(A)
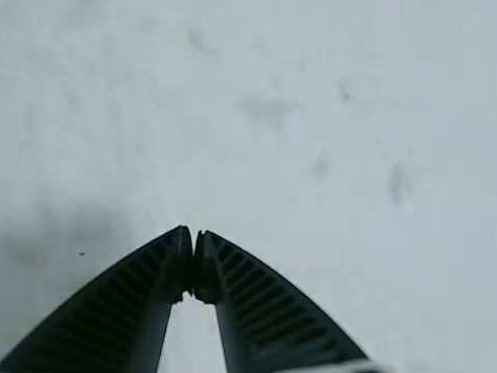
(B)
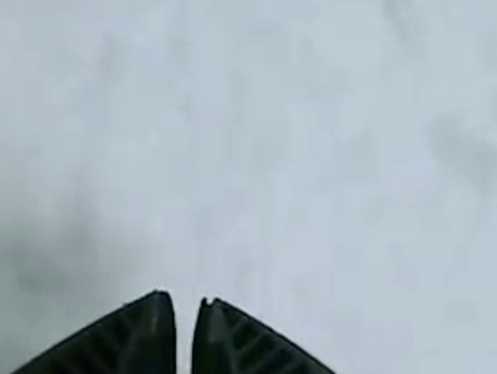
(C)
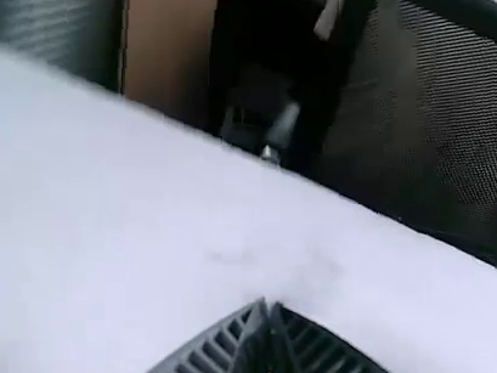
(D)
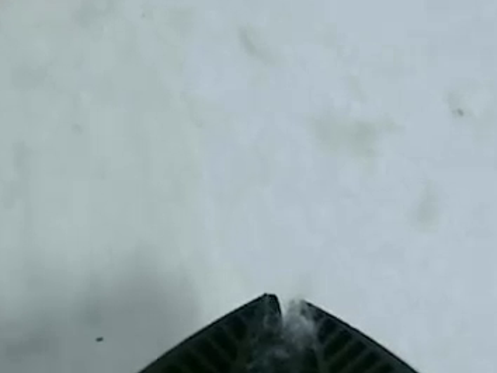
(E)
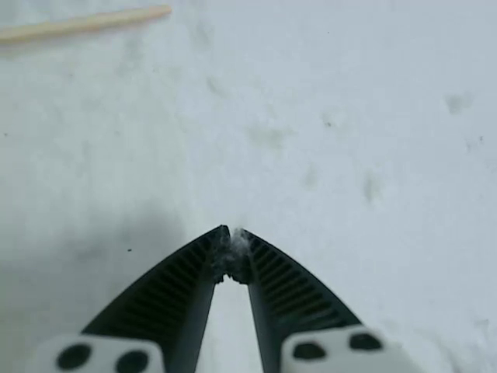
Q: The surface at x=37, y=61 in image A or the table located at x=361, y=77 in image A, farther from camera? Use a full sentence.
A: Out of the surface at x=37, y=61 in image A and the table located at x=361, y=77 in image A, the one further from the camera is the table located at x=361, y=77 in image A.
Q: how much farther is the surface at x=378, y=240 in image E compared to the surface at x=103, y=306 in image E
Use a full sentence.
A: The camera's distance to the surface at x=378, y=240 in image E is greater than its distance to the surface at x=103, y=306 in image E by 40 mm.
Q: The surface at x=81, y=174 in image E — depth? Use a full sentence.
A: The range from the camera to the surface at x=81, y=174 in image E is 125 mm.
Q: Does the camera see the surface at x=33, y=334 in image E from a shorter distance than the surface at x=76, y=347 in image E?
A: No.
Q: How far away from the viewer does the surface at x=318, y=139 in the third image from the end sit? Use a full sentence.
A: In camera coordinates, the surface at x=318, y=139 in the third image from the end has a depth of 597 mm.
